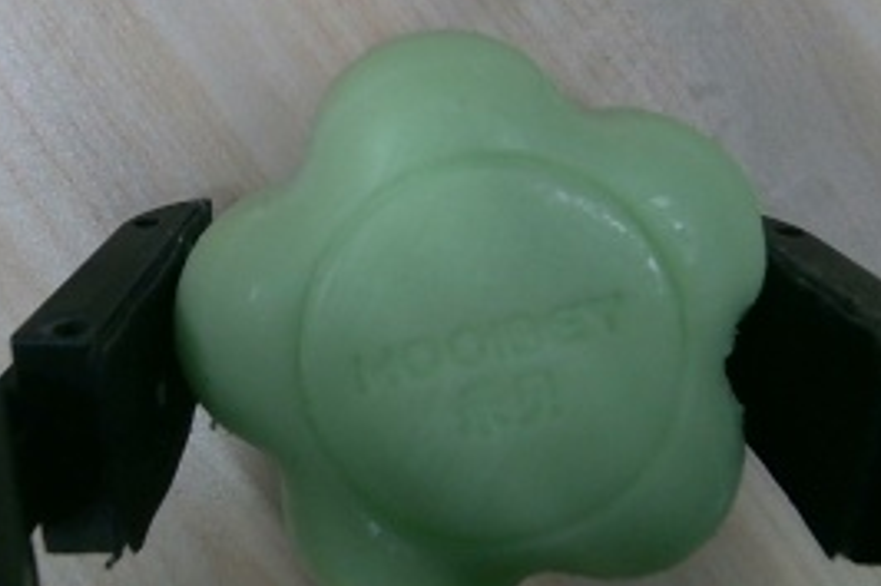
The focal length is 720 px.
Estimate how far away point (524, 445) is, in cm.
6.7
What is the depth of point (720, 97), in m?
0.11
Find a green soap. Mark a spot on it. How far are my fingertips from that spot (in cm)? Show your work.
Where the fingertips would meet: pixel (440, 233), depth ≈ 11.2 cm
Green soap: pixel (465, 302), depth ≈ 6.6 cm
Ahead = object depth - fingertip depth = 6.6 - 11.2 = -4.6 cm
Right of the fingertips ≈ -0.1 cm
Down from the fingertips ≈ 0.4 cm
Distance = √(ahead² + right² + down²) = √((-4.6)² + (-0.1)² + 0.4²) = 4.6 cm
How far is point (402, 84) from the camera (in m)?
0.07
